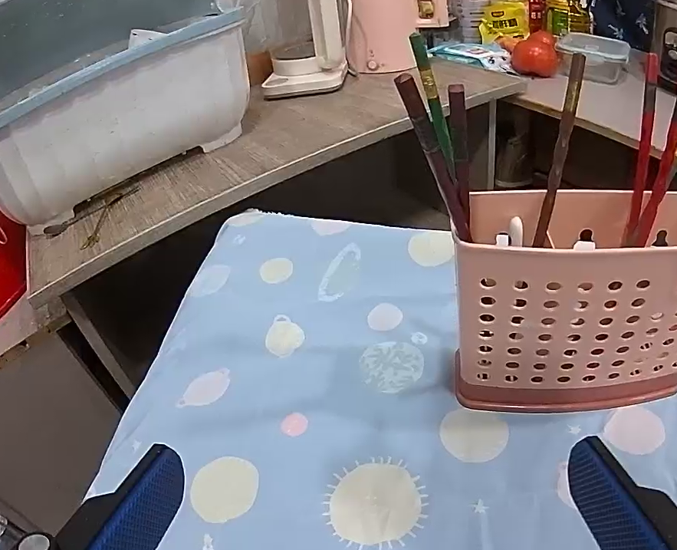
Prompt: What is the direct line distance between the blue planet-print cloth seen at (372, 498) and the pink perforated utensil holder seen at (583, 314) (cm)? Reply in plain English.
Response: Roughly 17.9 centimeters.

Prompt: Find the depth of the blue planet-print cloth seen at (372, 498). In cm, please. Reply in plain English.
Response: Its depth is about 28.6 centimeters.

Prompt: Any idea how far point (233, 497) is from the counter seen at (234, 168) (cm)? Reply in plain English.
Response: About 40.2 centimeters apart.

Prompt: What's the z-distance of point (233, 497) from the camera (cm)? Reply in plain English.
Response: 29.8 centimeters from the camera.

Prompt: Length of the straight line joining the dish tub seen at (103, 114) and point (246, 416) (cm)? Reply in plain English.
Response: Somewhere around 39.7 centimeters.

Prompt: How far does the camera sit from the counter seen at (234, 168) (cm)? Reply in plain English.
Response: Close to 57.3 centimeters.

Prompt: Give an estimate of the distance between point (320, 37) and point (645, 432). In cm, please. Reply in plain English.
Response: I'd say 71.2 centimeters.

